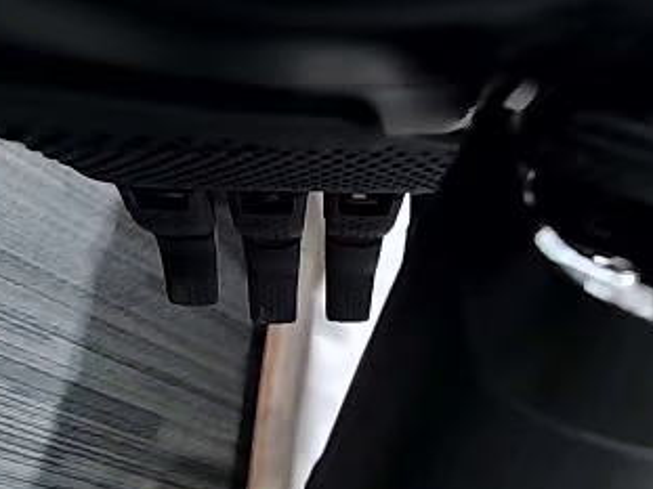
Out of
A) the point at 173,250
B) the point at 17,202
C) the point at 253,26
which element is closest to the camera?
the point at 253,26

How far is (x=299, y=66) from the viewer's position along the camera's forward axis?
60mm

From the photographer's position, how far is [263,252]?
5.81 inches

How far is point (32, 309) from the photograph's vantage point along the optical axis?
68.6 centimetres

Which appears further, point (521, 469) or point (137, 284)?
point (137, 284)

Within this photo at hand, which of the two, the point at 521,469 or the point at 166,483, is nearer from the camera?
the point at 521,469

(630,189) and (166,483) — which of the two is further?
(166,483)

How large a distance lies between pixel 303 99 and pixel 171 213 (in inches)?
2.95

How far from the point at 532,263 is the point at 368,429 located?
28mm

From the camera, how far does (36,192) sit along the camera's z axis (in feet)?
2.429

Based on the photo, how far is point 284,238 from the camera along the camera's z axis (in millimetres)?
144

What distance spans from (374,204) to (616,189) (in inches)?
2.08

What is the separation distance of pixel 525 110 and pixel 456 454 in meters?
0.035

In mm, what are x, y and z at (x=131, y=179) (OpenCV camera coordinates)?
(-27, -9, 89)

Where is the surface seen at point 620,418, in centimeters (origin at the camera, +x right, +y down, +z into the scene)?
(2.8, 1.6, 5.8)

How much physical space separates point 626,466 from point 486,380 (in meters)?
0.016

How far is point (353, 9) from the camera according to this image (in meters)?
0.055

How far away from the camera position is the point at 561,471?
0.060 metres

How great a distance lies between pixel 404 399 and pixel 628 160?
32mm

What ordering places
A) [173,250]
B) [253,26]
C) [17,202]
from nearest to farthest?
[253,26] → [173,250] → [17,202]

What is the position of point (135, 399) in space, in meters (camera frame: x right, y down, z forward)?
(-0.222, 0.181, 0.730)

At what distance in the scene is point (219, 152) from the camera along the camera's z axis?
3.14 inches

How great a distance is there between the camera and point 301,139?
2.98 inches
